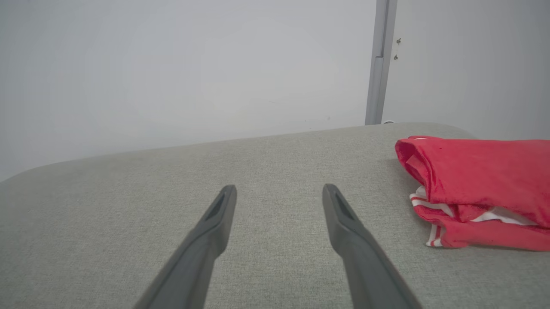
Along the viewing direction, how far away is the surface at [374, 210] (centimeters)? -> 24
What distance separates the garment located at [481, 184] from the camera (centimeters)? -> 20
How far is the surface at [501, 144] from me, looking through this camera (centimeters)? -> 24
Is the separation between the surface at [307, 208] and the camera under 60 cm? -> Yes.
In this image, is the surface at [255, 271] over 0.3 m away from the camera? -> No.
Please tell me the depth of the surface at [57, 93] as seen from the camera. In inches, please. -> 23
